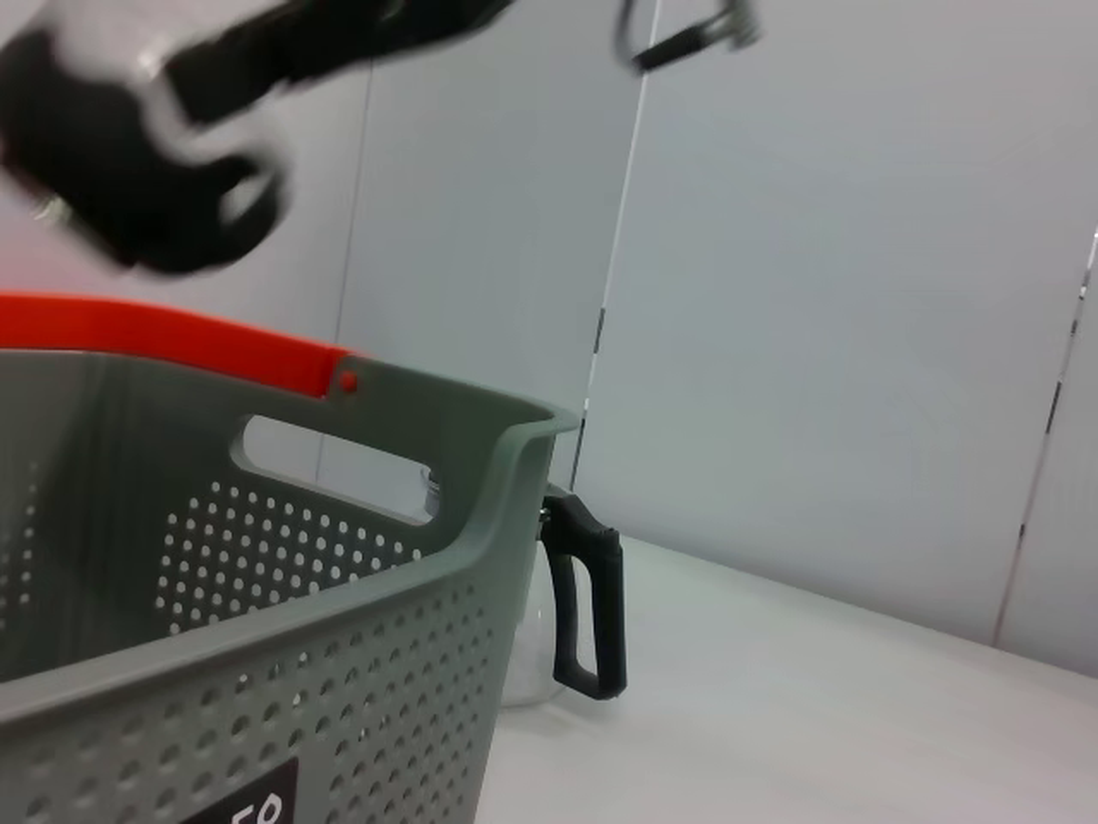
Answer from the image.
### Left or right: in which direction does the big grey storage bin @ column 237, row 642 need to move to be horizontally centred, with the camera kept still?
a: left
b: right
b

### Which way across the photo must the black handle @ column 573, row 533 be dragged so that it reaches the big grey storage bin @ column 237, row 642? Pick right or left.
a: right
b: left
b

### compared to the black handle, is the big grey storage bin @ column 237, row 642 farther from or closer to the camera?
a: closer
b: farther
a

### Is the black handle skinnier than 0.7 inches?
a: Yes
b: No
b

